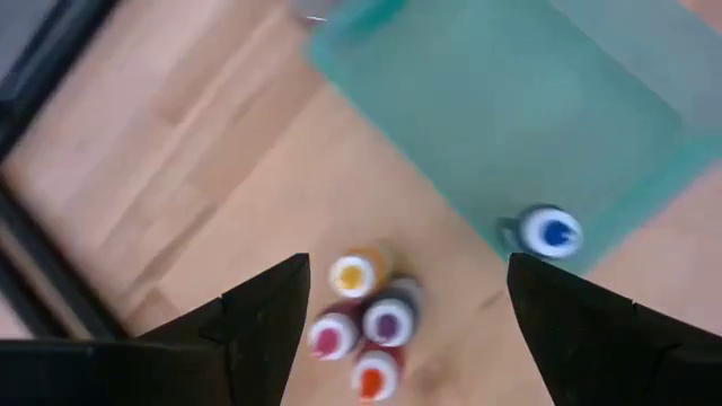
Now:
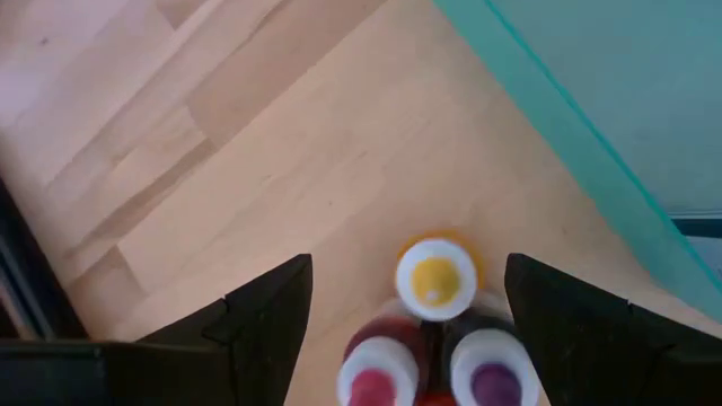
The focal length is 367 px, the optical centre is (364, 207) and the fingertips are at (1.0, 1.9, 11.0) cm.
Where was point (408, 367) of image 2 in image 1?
[347, 327]
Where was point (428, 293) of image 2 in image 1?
[365, 284]
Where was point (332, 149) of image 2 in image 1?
[295, 201]
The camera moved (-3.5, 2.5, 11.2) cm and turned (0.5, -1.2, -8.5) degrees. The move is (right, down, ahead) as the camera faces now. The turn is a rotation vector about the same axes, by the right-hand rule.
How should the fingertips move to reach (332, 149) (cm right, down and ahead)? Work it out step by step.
Same point in image 1: (295, 201)
Lens distortion: small
With the camera's turn undone = (295, 201) rotated by (-0.5, 1.2, 8.5) degrees = (304, 195)
Parallax in y = 195 − 149 = 46 px
Pixels from centre = 195 − 207 = -12 px
Depth = (focal length × move down − pixels from centre × move ahead) / parallax = (367 × 2.5 − (-12) × 11.2) / 46 = (917.5 − (-134.4)) / 46 = 1051.9 / 46 = 22.9 cm
Right of the camera = (x − centre x) × depth / focal length = (332 − 364) × 22.9 / 367 = -2.0 cm
Down from the camera = (y − centre y) × depth / focal length = (149 − 207) × 22.9 / 367 = -3.6 cm
From the fingertips = (right, down, depth) − fingertips = (-2.0, -3.6, 22.9) − (1.0, 1.9, 11.0) = (-3.0, -5.5, 11.9) cm
If I closed now, would that point be between the fingertips? no
